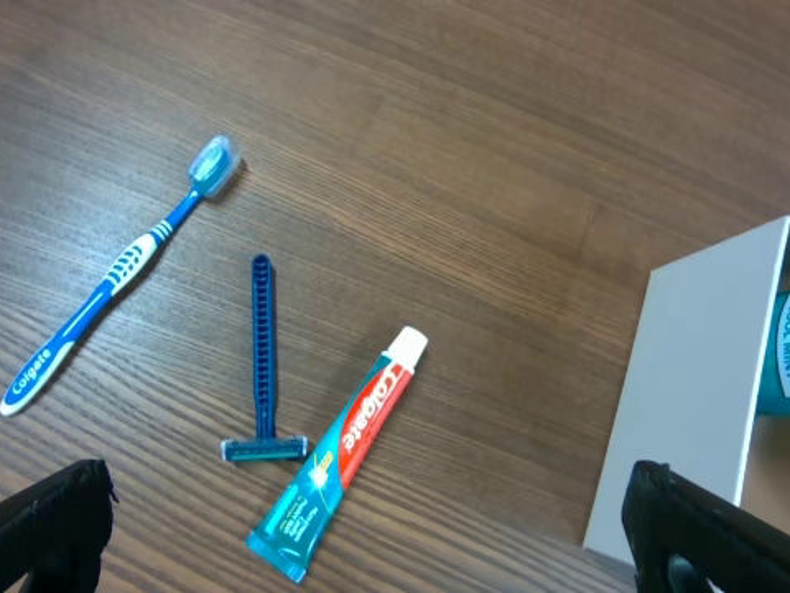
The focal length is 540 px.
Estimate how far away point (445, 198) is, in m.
0.348
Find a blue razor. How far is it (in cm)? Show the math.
Pixel: (269, 447)
Opposite edges: (254, 259), (264, 458)
Apparent size = √((264 - 254)² + (458 - 259)²) = 199 px
Real size ≈ 11.1 cm
Depth = focal length × real size / apparent size = 540 × 11.1 / 199 = 30.1 cm
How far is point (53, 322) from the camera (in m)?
0.289
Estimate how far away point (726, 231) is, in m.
0.381
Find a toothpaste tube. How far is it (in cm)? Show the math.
Pixel: (283, 537)
Opposite edges: (271, 562), (416, 364)
Apparent size = √((416 - 271)² + (562 - 364)²) = 245 px
Real size ≈ 12.7 cm
Depth = focal length × real size / apparent size = 540 × 12.7 / 245 = 28.0 cm
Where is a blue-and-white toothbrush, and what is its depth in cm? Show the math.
Pixel: (218, 158)
Opposite edges: (9, 415), (233, 143)
Apparent size = √((233 - 9)² + (415 - 143)²) = 352 px
Real size ≈ 18.7 cm
Depth = focal length × real size / apparent size = 540 × 18.7 / 352 = 28.7 cm
